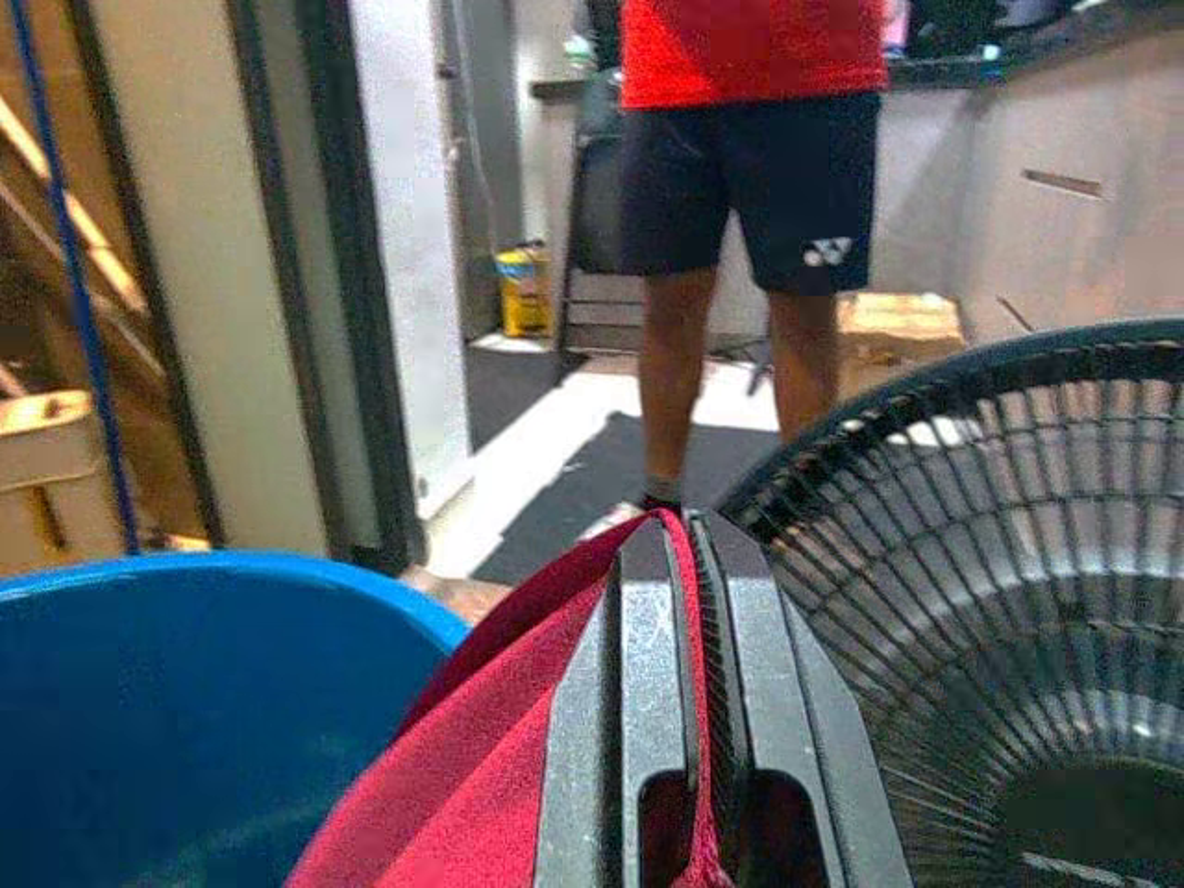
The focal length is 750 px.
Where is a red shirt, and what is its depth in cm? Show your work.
Location: (692, 50)
Opposite edges: (624, 54), (881, 54)
Span in pixels = 881 - 624 = 257 px
Actual span ≈ 32.3 cm
Depth = focal length · actual span / span in pixels = 750 · 32.3 / 257 = 94.3 cm
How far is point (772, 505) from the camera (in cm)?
21.0
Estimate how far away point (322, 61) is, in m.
0.912
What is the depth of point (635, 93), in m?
0.991
